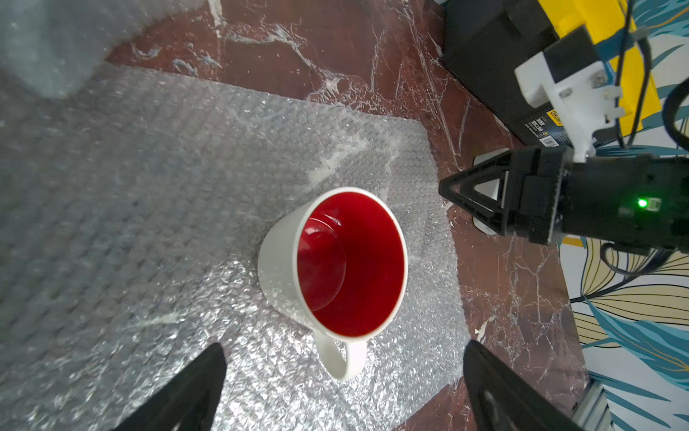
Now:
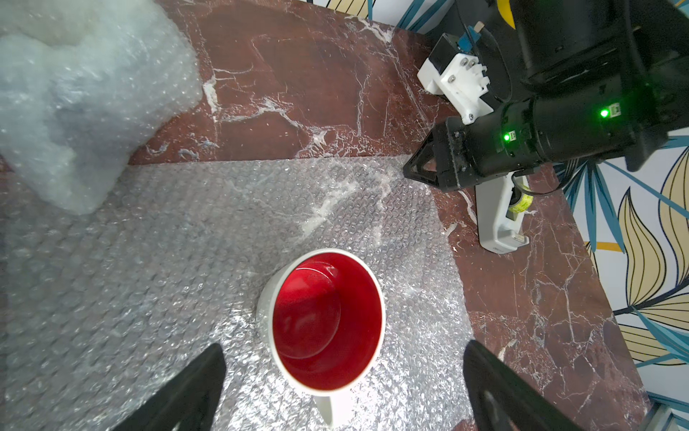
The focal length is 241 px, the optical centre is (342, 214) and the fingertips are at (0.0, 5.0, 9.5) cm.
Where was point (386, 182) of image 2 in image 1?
[395, 146]
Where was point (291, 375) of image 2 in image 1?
[312, 315]
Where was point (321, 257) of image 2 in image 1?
[331, 210]
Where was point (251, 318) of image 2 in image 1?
[251, 265]
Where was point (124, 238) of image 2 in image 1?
[100, 150]
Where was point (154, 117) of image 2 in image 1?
[142, 9]
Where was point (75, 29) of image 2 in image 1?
out of view
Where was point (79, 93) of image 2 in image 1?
out of view
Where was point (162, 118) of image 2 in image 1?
[154, 14]
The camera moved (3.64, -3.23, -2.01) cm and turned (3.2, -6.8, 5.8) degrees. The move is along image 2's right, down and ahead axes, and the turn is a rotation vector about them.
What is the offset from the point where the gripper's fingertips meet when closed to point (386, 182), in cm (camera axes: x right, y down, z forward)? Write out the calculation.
In image 1: (395, 146)
Lens distortion: small
Without the rotation = (395, 146) rotated by (-3.2, 6.8, -5.8) degrees = (418, 152)
Parallax in x = 418 − 386 = 32 px
Pixels from centre = 418 − 342 = 76 px
Depth = (focal length × move right − pixels from centre × move ahead) ÷ parallax = (241 × 3.64 − 76 × (-2.01)) ÷ 32 = (877.24 − (-152.76)) ÷ 32 = 1030 ÷ 32 = 32.2 cm
Right of the camera ≈ 5.8 cm
Down from the camera ≈ -4.0 cm
From the fingertips = (right, down, depth) − fingertips = (5.8, -4.0, 32.2) − (0.0, 5.0, 9.5) = (5.8, -9.0, 22.7) cm
Between the fingers? no
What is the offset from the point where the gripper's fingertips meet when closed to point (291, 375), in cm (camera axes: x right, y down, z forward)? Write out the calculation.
In image 1: (312, 315)
Lens distortion: small
Without the rotation = (312, 315) rotated by (-3.2, 6.8, -5.8) degrees = (352, 332)
Parallax in x = 352 − 291 = 61 px
Pixels from centre = 352 − 342 = 10 px
Depth = (focal length × move right − pixels from centre × move ahead) ÷ parallax = (241 × 3.64 − 10 × (-2.01)) ÷ 61 = (877.24 − (-20.1)) ÷ 61 = 897.34 ÷ 61 = 14.7 cm
Right of the camera ≈ -3.2 cm
Down from the camera ≈ 9.2 cm
From the fingertips = (right, down, depth) − fingertips = (-3.2, 9.2, 14.7) − (0.0, 5.0, 9.5) = (-3.2, 4.2, 5.2) cm
Between the fingers? no
